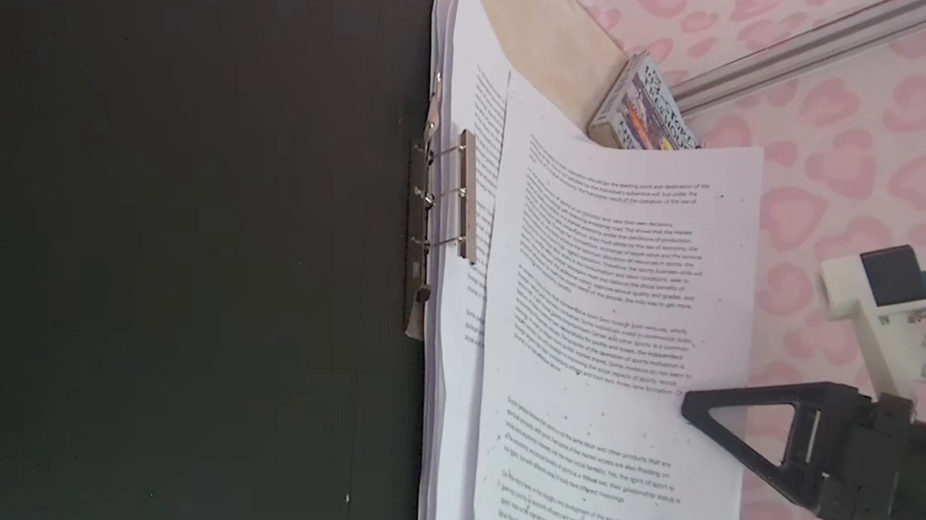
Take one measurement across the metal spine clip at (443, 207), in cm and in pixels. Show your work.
Real size ≈ 3.4 cm
Edge pixels: (409, 206), (476, 209)
Size in the image = √((476 - 409)² + (209 - 206)²) = 67 px
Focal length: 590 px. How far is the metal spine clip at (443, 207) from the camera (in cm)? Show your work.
Distance = focal length · real size / size in the image = 590 · 3.4 / 67 = 29.9 cm
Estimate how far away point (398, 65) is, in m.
0.32
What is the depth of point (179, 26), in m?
0.22
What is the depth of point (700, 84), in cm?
76.5
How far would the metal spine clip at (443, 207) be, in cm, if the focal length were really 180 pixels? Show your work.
Distance = focal length · real size / size in the image = 180 · 3.4 / 67 = 9.1 cm
